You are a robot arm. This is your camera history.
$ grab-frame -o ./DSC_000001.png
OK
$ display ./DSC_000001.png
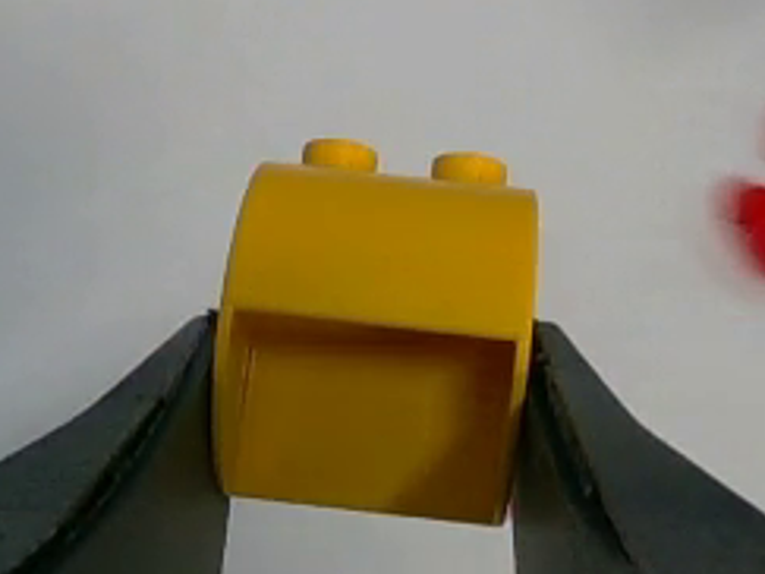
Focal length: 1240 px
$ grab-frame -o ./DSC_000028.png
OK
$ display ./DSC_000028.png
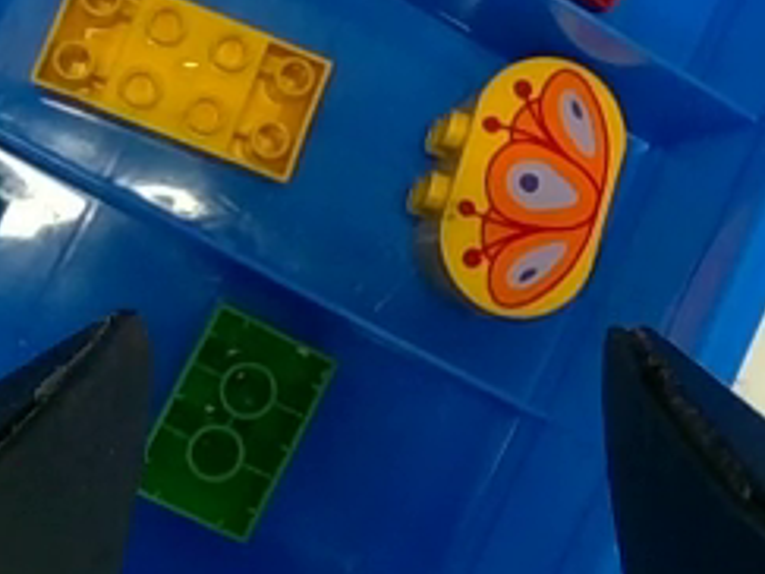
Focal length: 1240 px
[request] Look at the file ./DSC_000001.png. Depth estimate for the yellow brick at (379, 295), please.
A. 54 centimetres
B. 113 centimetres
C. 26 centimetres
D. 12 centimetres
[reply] D. 12 centimetres
